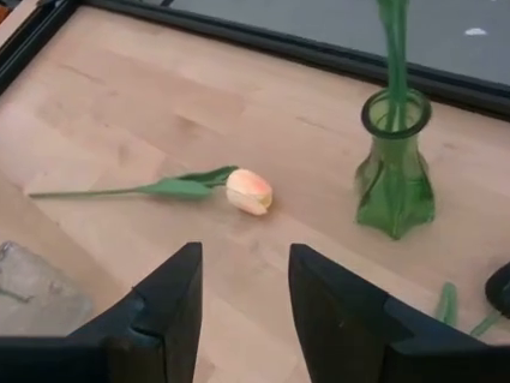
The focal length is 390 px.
How much farther forward along the tool axis is the green vase than the fingertips (metres)?
0.158 meters
How much farther forward along the tool axis is the stem @ (493, 315) than the fingertips (metres)?
0.118 meters
How much farther forward along the tool axis is the yellow tulip than the fingertips (metres)?
0.228 meters
How much farther forward along the tool axis is the leaf @ (448, 299) than the fingertips (metres)?
0.133 meters
I want to point straight at the stem @ (493, 315). In my camera view, up or down?
down
Say whether the arm needs to shift left or right to align with the green vase.
right
What's the left-right and up-down distance between where the gripper is pointing and the leaf @ (448, 299) (metres)?
0.158 meters to the right, then 0.114 meters down
Please say whether the stem @ (493, 315) lies to the right of the robot's hand. Return a boolean.
true
